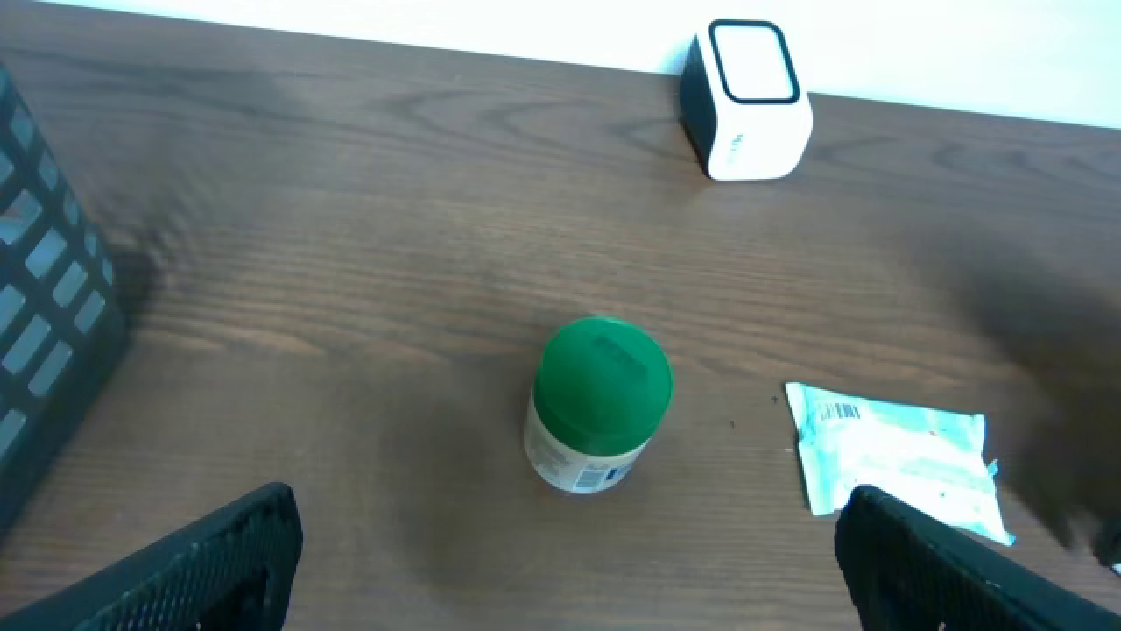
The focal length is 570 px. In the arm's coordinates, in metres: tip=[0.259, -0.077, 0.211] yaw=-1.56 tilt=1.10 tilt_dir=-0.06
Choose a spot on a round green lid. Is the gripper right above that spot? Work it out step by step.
Round green lid: pixel (596, 407)
Spot straight below the gripper: below the picture
Offset right in the picture ≈ 0.036 m
Offset up in the picture ≈ 0.093 m
Picture right, in the arm's axes = (cos(yaw), sin(yaw)) = (cos(-1.56), sin(-1.56)) = (0.011, -1.000)
Picture up, in the arm's axes = (-sin(yaw), cos(yaw)) = (1.000, 0.011)
Move = offset right × picture right + offset up × picture up = 0.036 × (0.011, -1.000) + 0.093 × (1.000, 0.011) = (0.093, -0.035) m
New position = tip + move = (0.259, -0.077) + (0.093, -0.035) = (0.352, -0.112) m
Distance to move = √(0.093² + (-0.035)²) = 0.099 m
Lined up (within 0.02 m)? 0.099 ≥ 0.02, so no
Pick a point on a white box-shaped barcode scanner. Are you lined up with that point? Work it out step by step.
White box-shaped barcode scanner: pixel (750, 121)
Spot straight below the gripper: below the picture
Offset right in the picture ≈ 0.172 m
Offset up in the picture ≈ 0.368 m
Picture right, in the arm's axes = (cos(yaw), sin(yaw)) = (cos(-1.56), sin(-1.56)) = (0.011, -1.000)
Picture up, in the arm's axes = (-sin(yaw), cos(yaw)) = (1.000, 0.011)
Move = offset right × picture right + offset up × picture up = 0.172 × (0.011, -1.000) + 0.368 × (1.000, 0.011) = (0.370, -0.168) m
New position = tip + move = (0.259, -0.077) + (0.370, -0.168) = (0.629, -0.245) m
Distance to move = √(0.370² + (-0.168)²) = 0.406 m
Lined up (within 0.02 m)? 0.406 ≥ 0.02, so no
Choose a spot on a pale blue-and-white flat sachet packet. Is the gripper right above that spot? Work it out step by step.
Pale blue-and-white flat sachet packet: pixel (897, 460)
Spot straight below the gripper: below the picture
Offset right in the picture ≈ 0.234 m
Offset up in the picture ≈ 0.104 m
Picture right, in the arm's axes = (cos(yaw), sin(yaw)) = (cos(-1.56), sin(-1.56)) = (0.011, -1.000)
Picture up, in the arm's axes = (-sin(yaw), cos(yaw)) = (1.000, 0.011)
Move = offset right × picture right + offset up × picture up = 0.234 × (0.011, -1.000) + 0.104 × (1.000, 0.011) = (0.107, -0.233) m
New position = tip + move = (0.259, -0.077) + (0.107, -0.233) = (0.366, -0.310) m
Distance to move = √(0.107² + (-0.233)²) = 0.256 m
Lined up (within 0.02 m)? 0.256 ≥ 0.02, so no
